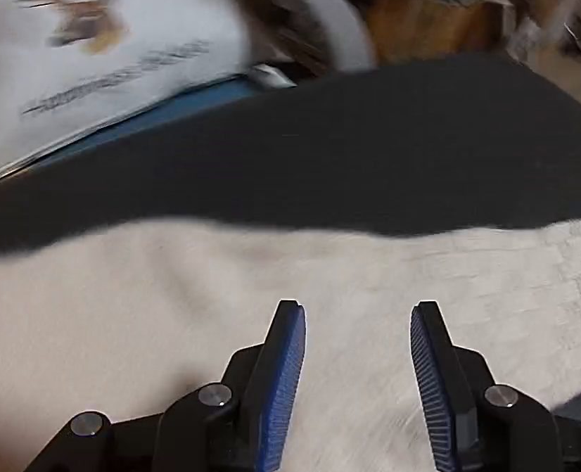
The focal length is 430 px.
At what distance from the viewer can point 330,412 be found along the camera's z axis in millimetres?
146

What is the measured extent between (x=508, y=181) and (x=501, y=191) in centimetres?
1.1

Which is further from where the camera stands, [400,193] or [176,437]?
[400,193]

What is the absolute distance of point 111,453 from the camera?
7.3 cm

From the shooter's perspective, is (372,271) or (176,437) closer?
(176,437)

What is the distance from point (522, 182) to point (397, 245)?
0.315 feet

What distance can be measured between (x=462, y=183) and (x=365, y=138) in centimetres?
5.9

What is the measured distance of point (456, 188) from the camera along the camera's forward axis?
215 millimetres

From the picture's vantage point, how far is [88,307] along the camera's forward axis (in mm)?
159

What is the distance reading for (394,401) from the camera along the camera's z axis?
149mm

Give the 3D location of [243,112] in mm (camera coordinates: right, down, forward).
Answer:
(-28, -68, 235)

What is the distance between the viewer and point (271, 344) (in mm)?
106

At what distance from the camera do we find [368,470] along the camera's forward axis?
0.441 ft

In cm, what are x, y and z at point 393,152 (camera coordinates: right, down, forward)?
(5.6, -4.5, 22.7)

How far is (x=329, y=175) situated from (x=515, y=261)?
4.02 inches

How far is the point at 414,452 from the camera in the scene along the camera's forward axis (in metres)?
0.14

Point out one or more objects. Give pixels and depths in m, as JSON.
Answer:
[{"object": "dark table", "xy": [402, 143], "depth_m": 0.232}, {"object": "cream knit garment", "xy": [226, 304], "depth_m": 0.166}]

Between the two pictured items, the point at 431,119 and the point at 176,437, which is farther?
the point at 431,119
